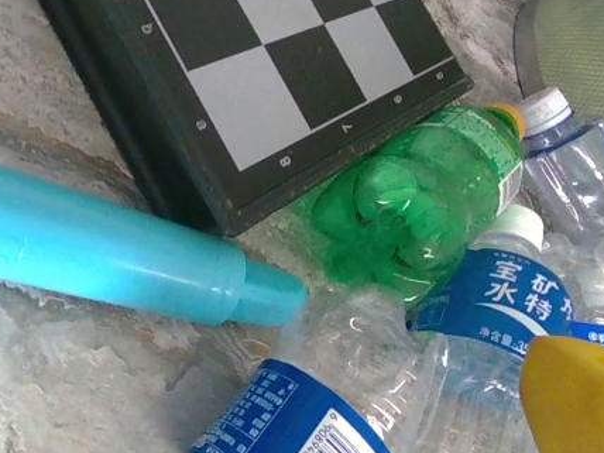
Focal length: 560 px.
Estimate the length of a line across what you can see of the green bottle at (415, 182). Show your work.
Physical span ≈ 5.8 cm
Edge pixels: (388, 143), (464, 253)
Span in pixels = √((464 − 388)² + (253 − 143)²) = 134 px
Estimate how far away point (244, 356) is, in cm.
22.1
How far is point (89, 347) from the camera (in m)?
0.19
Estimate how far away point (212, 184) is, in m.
0.19
